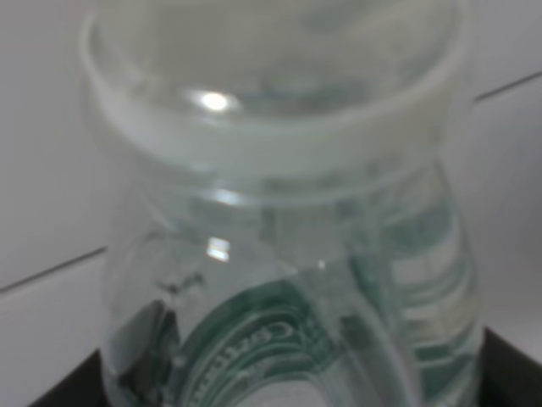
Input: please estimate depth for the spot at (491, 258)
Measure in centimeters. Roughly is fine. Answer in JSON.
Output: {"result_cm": 28}
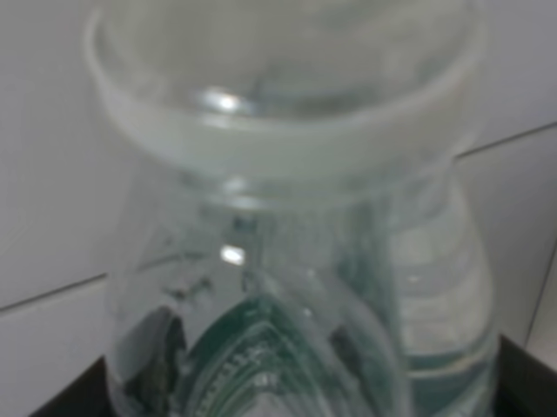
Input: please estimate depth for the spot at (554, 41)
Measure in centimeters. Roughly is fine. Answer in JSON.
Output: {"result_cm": 21}
